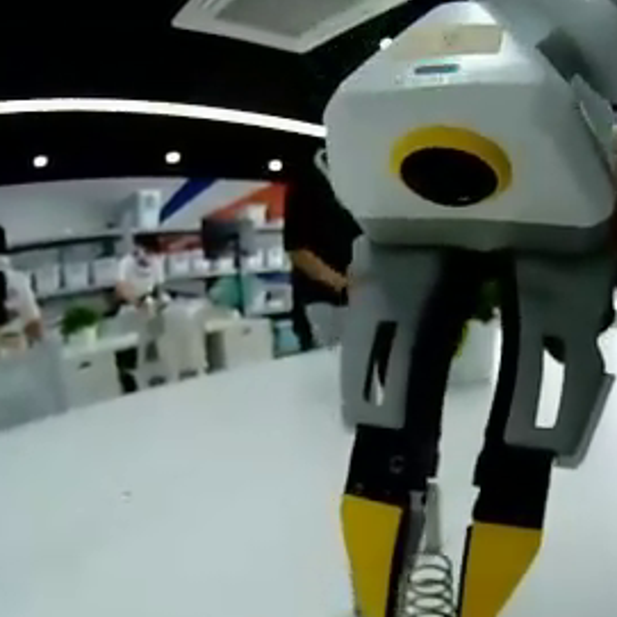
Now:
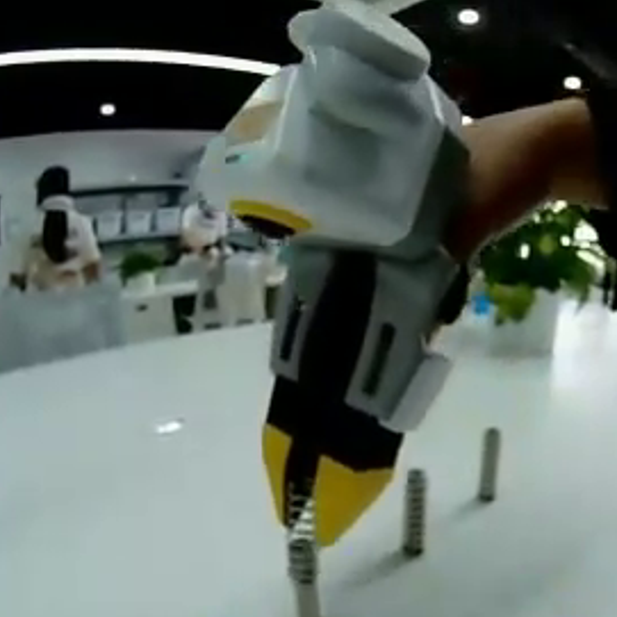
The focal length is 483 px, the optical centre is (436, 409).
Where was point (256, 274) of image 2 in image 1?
[195, 321]
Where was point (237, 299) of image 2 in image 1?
[179, 349]
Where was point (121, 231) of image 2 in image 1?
[60, 285]
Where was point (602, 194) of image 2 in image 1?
moved
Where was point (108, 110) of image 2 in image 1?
[40, 162]
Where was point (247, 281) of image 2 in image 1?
[187, 329]
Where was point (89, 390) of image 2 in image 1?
[41, 460]
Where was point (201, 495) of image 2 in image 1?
[160, 566]
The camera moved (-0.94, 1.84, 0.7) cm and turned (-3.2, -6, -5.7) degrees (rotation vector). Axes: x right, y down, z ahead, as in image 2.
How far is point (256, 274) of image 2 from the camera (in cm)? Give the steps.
Same point in image 1: (195, 321)
Lens distortion: too large to triangulate
Estimated depth ≈ 277.6 cm
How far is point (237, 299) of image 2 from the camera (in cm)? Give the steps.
Same point in image 1: (179, 349)
Lens distortion: too large to triangulate
Estimated depth ≈ 272.3 cm
